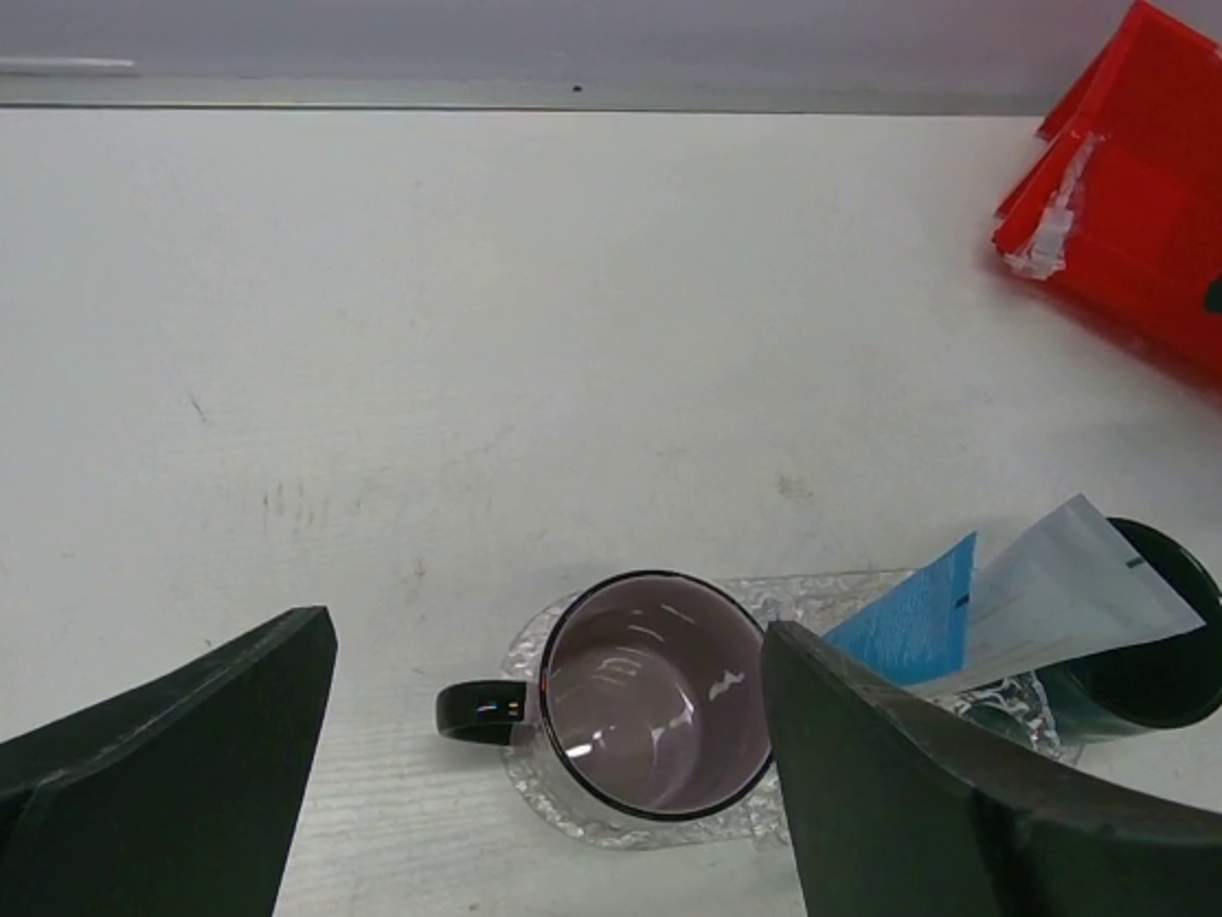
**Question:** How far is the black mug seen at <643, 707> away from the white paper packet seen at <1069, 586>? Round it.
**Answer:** approximately 18 cm

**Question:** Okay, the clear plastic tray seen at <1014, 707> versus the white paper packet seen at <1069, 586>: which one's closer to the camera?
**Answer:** the white paper packet

